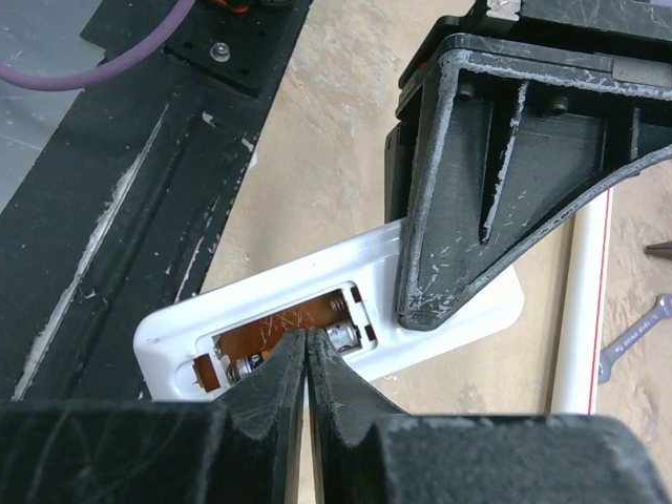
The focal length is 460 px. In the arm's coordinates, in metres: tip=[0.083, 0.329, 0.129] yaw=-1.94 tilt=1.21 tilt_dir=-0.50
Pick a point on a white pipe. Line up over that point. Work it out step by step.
White pipe: pixel (573, 399)
Spot straight below the gripper: (235, 378)
Error right in the image ≈ 0.219 m
Error up in the image ≈ -0.009 m
Image right, in the arm's axes = (cos(yaw), sin(yaw)) = (cos(-1.94), sin(-1.94)) = (-0.361, -0.933)
Image up, in the arm's axes = (-sin(yaw), cos(yaw)) = (0.933, -0.361)
Move = error right × image right + error up × image up = 0.219 × (-0.361, -0.933) + (-0.009) × (0.933, -0.361) = (-0.087, -0.201) m
New position = tip + move = (0.083, 0.329) + (-0.087, -0.201) = (-0.004, 0.128) m
Length of the move = √((-0.087)² + (-0.201)²) = 0.219 m
Already lined up (within 0.02 m)? 0.219 ≥ 0.02, so no
